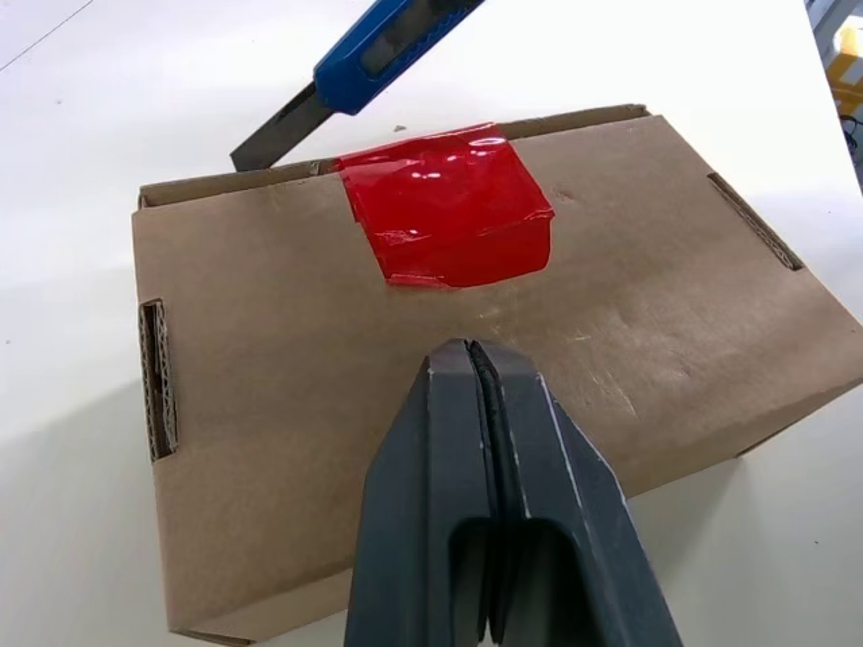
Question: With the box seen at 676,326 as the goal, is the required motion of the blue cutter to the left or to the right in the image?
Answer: Right.

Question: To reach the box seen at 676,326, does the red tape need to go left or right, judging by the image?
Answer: Right.

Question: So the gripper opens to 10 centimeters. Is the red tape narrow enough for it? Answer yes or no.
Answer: Yes.

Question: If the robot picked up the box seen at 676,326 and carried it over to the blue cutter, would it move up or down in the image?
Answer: Up.

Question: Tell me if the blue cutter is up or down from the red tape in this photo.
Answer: Up.

